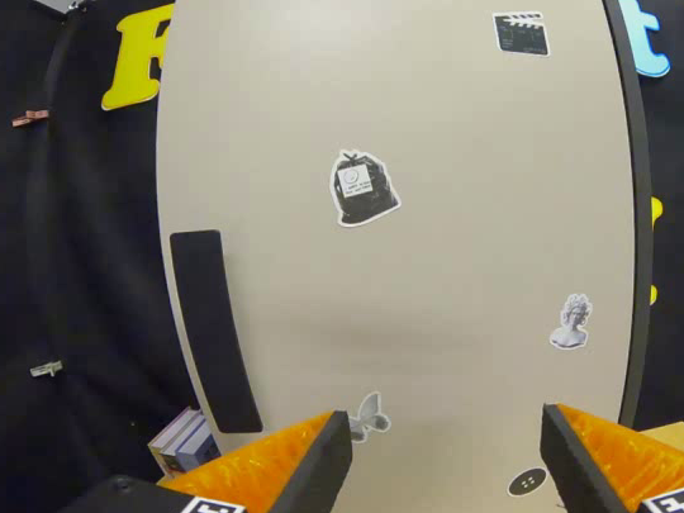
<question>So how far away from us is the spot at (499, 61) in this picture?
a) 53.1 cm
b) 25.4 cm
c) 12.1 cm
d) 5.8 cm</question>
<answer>b) 25.4 cm</answer>
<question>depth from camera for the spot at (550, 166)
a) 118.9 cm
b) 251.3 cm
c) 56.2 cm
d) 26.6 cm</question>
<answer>d) 26.6 cm</answer>
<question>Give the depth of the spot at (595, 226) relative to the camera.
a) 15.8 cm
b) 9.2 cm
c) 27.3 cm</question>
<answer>c) 27.3 cm</answer>
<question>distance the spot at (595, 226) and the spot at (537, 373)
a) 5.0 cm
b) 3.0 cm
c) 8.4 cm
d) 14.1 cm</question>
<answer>d) 14.1 cm</answer>
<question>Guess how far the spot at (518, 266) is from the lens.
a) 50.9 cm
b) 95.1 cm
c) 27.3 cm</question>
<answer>c) 27.3 cm</answer>
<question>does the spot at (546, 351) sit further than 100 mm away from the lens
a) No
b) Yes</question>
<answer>b) Yes</answer>
